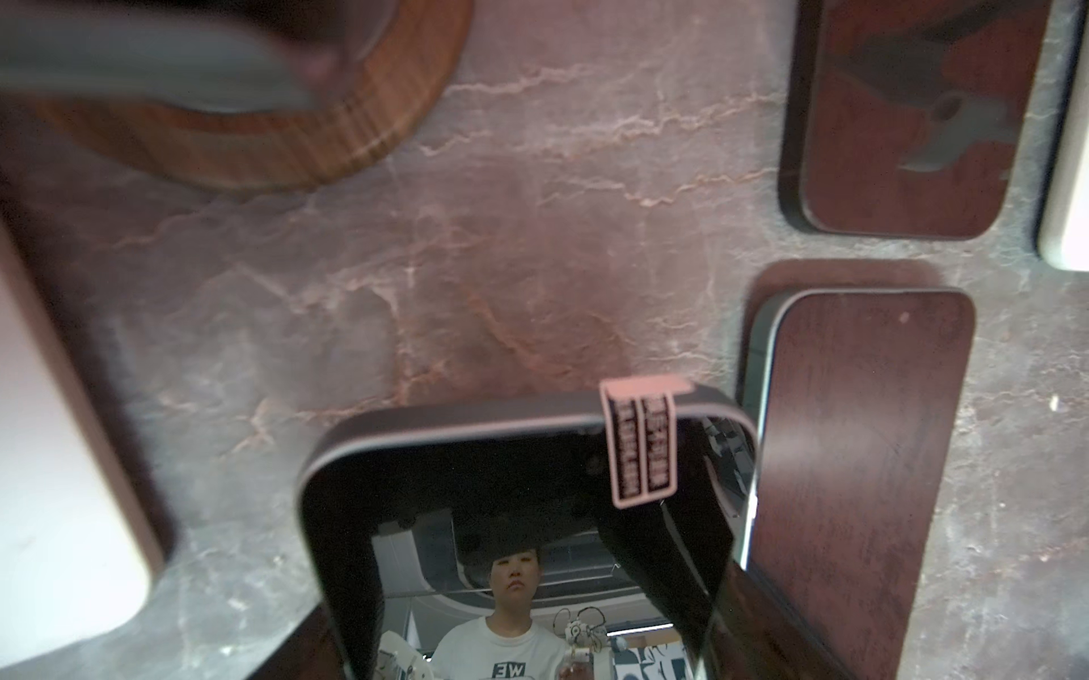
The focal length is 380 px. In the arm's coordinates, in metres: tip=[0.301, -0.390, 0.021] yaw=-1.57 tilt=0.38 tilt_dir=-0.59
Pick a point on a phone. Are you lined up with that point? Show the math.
Phone: at (909, 76)
Going straight down, the gripper lands at: (528, 530)
Error right in the image ~ 0.101 m
Error up in the image ~ 0.113 m
Image right, in the arm's axes = (cos(yaw), sin(yaw)) = (cos(-1.57), sin(-1.57)) = (0.001, -1.000)
Image up, in the arm's axes = (-sin(yaw), cos(yaw)) = (1.000, 0.001)
Move = error right * image right + error up * image up = 0.101 * (0.001, -1.000) + 0.113 * (1.000, 0.001) = (0.113, -0.101) m
Target = tip + move = (0.301, -0.390) + (0.113, -0.101) = (0.414, -0.491) m
Distance to move = sqrt(0.113**2 + (-0.101)**2) = 0.152 m
Lined up (within 0.02 m)? 0.152 >= 0.02, so no
